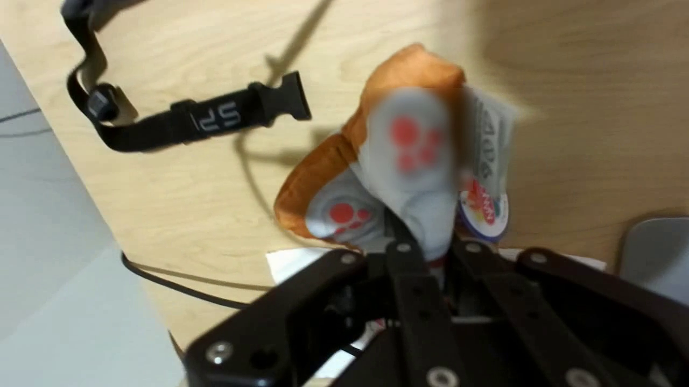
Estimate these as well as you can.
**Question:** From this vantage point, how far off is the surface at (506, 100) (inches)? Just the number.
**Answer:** 10.2

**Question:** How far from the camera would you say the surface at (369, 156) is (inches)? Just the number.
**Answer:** 5.5

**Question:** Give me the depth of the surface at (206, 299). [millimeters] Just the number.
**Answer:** 435

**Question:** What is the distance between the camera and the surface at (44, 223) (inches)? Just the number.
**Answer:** 41.0

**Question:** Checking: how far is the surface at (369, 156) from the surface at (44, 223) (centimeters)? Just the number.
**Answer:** 121.2

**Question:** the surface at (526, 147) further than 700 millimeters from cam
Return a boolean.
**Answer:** false

